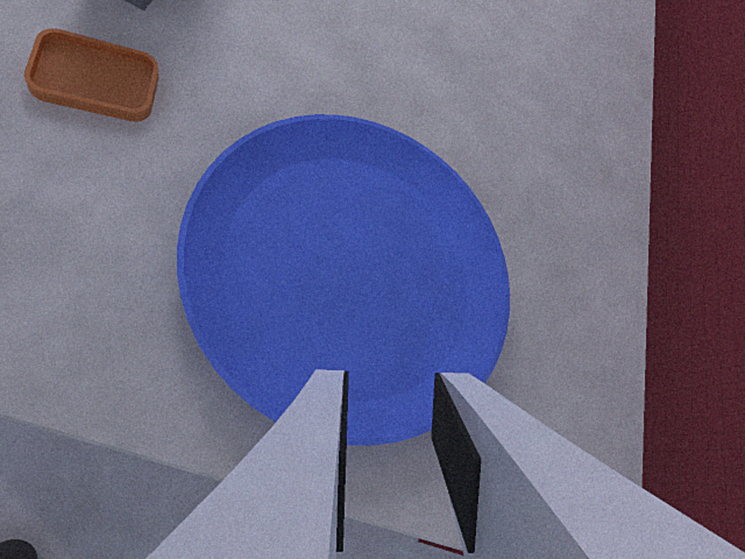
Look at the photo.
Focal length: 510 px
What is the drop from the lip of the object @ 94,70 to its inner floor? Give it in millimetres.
8
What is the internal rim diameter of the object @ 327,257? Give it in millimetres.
251
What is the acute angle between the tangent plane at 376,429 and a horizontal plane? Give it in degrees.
38
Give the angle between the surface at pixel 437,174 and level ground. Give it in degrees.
37
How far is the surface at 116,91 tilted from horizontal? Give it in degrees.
0
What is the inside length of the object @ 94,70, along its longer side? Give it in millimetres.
74
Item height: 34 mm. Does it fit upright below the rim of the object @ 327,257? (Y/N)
N.
